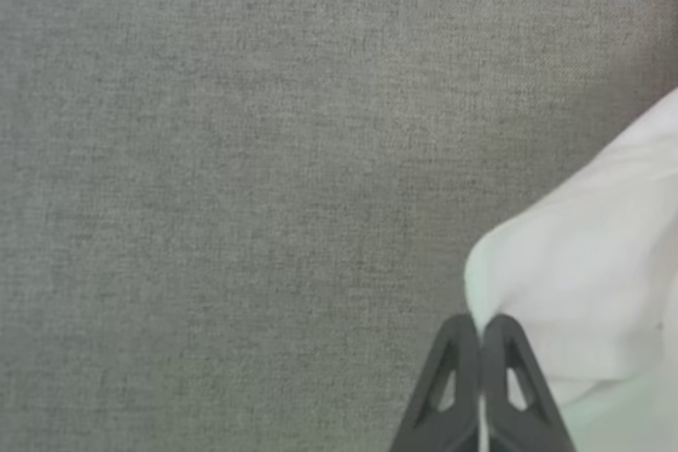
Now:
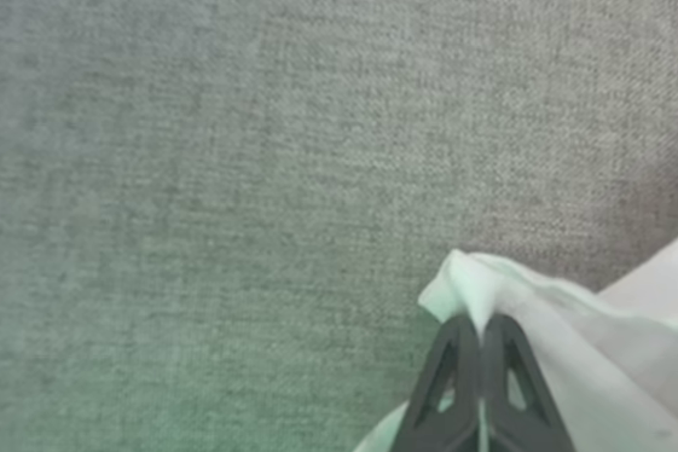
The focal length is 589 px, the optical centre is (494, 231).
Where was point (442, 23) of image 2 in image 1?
[497, 154]
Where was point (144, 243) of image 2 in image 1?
[347, 290]
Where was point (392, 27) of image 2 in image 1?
[469, 159]
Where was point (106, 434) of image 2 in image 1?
[335, 392]
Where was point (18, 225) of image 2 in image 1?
[283, 285]
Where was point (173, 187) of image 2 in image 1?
[360, 260]
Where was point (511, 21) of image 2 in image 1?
[536, 148]
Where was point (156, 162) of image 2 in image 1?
[350, 247]
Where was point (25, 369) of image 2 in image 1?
[293, 360]
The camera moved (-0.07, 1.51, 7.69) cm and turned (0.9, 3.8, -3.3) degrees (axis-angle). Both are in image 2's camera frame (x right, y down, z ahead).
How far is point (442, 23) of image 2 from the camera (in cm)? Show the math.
In image 1: (497, 154)
Lens distortion: small
Without the rotation = (497, 154) rotated by (-0.9, -3.8, 3.3) degrees = (462, 162)
Parallax in y = 162 - 23 = 139 px
Pixels from centre = 162 - 231 = -69 px
Depth = (focal length * move down - pixels from centre * move ahead) / parallax = (589 * 1.51 - (-69) * 7.69) / 139 = (889.39 - (-530.61)) / 139 = 1420 / 139 = 10.2 cm
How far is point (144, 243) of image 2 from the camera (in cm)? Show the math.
In image 1: (347, 290)
Lens distortion: small
Without the rotation = (347, 290) rotated by (-0.9, -3.8, 3.3) degrees = (301, 291)
Parallax in x = 301 - 144 = 157 px
Pixels from centre = 301 - 494 = -193 px
Depth = (focal length * move right - pixels from centre * move ahead) / parallax = (589 * (-0.07) - (-193) * 7.69) / 157 = (-41.23 - (-1484.17)) / 157 = 1442.94 / 157 = 9.2 cm
